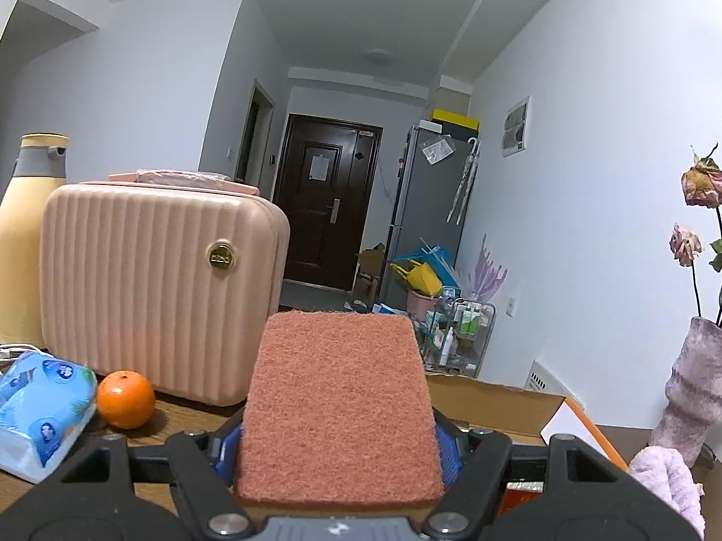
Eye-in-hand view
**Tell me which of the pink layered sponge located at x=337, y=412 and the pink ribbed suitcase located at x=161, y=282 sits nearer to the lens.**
pink layered sponge

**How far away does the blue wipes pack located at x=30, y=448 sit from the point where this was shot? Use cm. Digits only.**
20.6

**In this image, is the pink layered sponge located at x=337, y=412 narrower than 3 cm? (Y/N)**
N

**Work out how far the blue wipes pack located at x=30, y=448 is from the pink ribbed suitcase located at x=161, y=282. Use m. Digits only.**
0.212

